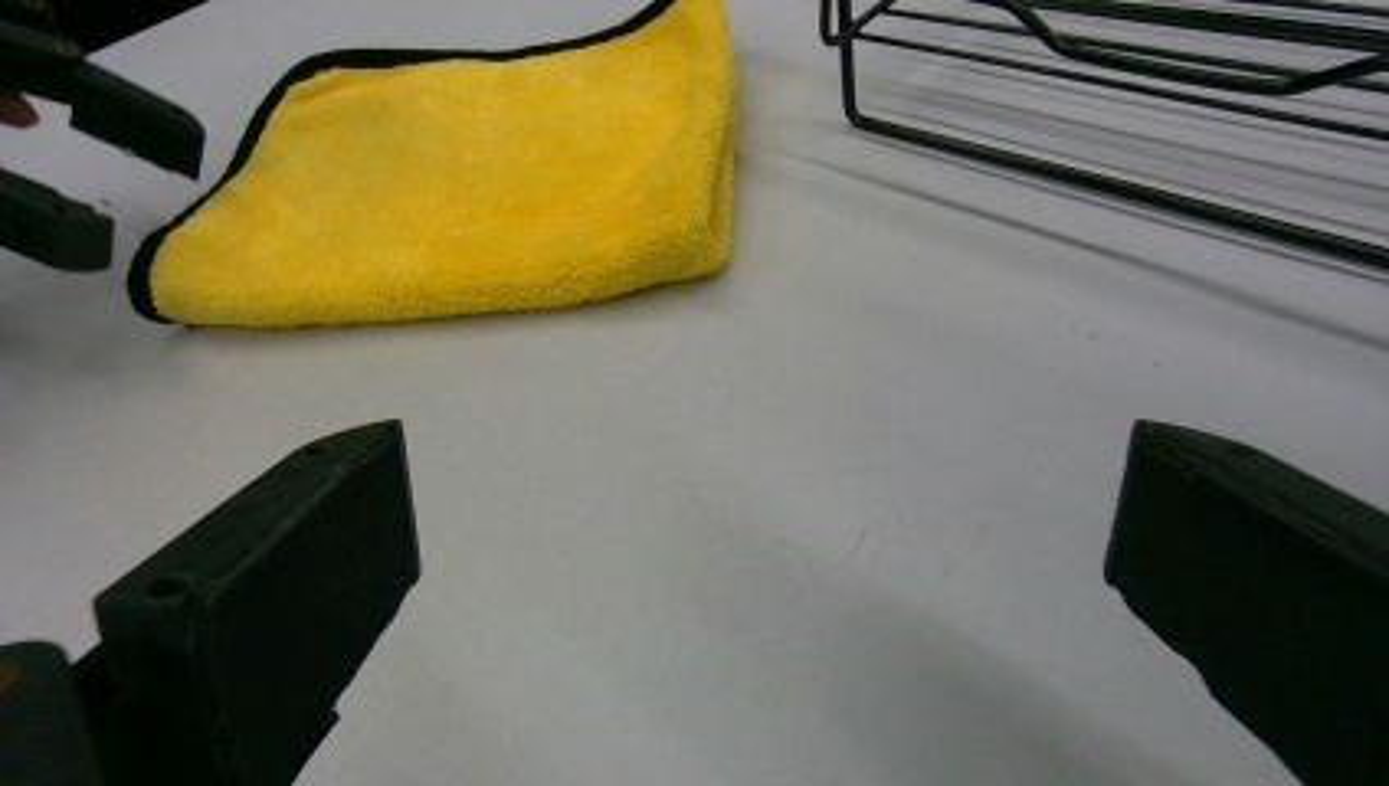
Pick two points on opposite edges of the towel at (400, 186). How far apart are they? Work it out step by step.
True size ≈ 20.3 cm
Edge pixels: (171, 223), (734, 134)
Size in the image = √((734 - 171)² + (223 - 134)²) = 570 px
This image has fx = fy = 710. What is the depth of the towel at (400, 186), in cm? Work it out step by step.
Distance from the camera = focal length · true size / size in the image = 710 · 20.3 / 570 = 25.3 cm
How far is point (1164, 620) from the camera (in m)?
0.082
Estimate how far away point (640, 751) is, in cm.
13.4
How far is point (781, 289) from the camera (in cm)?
20.9
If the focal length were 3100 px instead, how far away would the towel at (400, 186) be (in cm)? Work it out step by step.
Distance from the camera = focal length · true size / size in the image = 3100 · 20.3 / 570 = 110.4 cm
